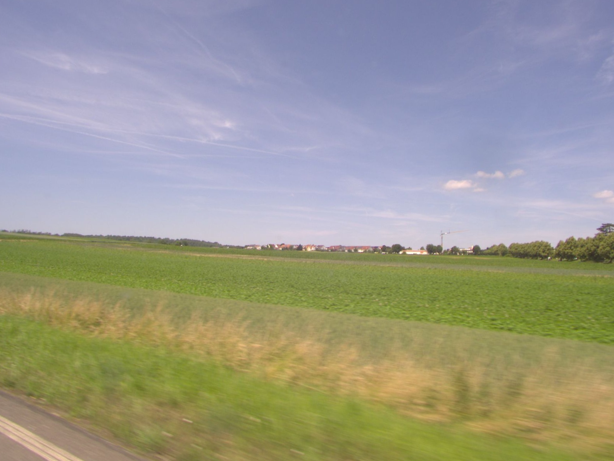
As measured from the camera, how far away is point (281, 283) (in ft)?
97.9

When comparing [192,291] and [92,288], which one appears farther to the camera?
[192,291]

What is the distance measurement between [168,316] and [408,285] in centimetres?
2356

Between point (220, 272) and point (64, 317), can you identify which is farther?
point (220, 272)

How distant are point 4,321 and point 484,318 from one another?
16.1 metres

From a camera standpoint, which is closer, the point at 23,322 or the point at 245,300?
the point at 23,322

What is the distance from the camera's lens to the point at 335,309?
18.0 metres

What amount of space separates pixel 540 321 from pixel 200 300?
1535cm

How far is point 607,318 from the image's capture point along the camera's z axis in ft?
58.0

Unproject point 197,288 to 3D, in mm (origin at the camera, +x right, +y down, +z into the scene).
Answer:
(-7042, 3615, 24713)

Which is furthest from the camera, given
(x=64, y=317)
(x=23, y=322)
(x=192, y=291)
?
(x=192, y=291)

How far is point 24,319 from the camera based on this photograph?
695 cm

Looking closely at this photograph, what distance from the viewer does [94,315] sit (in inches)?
338

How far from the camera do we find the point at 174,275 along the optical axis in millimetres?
35344

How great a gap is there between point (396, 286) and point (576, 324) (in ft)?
52.9

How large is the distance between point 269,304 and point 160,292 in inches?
276

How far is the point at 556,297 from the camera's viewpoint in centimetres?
2598

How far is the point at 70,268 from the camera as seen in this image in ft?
127

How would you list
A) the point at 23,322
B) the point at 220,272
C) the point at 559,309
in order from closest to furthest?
1. the point at 23,322
2. the point at 559,309
3. the point at 220,272

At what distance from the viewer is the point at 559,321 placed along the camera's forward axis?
16.1m

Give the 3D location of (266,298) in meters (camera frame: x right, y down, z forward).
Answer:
(-2.19, 3.58, 20.90)

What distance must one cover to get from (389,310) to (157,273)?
26860 millimetres

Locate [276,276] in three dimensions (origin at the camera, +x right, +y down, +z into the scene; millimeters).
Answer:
(-2988, 4322, 37060)
